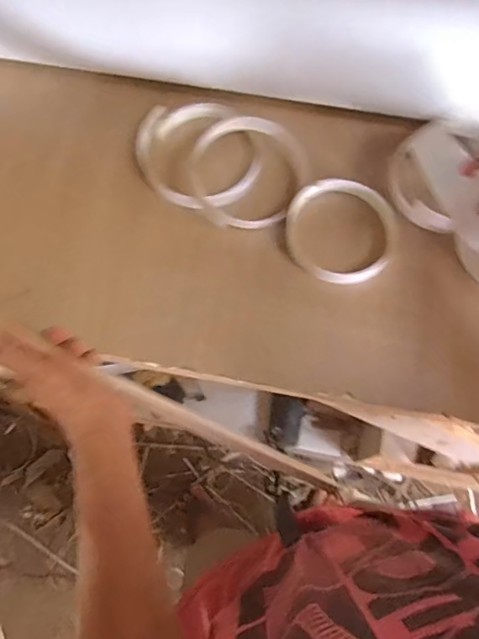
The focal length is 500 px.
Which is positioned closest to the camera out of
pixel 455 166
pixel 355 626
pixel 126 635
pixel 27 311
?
pixel 355 626

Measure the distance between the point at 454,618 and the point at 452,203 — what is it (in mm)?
363

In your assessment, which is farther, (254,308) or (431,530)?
(254,308)

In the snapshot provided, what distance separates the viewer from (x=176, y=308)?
0.570 metres

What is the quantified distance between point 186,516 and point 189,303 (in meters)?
0.817

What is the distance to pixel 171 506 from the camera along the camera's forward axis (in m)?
1.212

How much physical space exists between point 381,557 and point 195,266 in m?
0.359

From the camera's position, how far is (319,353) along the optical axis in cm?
56.6

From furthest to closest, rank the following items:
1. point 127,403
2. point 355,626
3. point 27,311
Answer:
point 27,311, point 127,403, point 355,626

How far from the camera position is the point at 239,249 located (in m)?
0.576

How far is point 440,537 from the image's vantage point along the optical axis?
34.0 cm

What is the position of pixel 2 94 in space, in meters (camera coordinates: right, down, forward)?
(-0.311, -0.295, 0.655)

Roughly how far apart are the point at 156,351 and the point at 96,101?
0.340 meters

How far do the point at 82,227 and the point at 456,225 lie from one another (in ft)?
1.364

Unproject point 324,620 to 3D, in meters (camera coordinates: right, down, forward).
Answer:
(0.048, 0.169, 0.280)

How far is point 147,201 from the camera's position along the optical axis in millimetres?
604

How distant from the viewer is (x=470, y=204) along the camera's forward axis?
0.468 m

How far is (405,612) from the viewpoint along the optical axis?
269 millimetres

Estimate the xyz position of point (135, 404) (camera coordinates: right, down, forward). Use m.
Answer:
(-0.088, 0.073, 0.424)

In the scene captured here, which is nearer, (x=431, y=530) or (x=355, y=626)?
(x=355, y=626)

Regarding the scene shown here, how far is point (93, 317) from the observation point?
55.6cm

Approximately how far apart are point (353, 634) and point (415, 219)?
0.440m
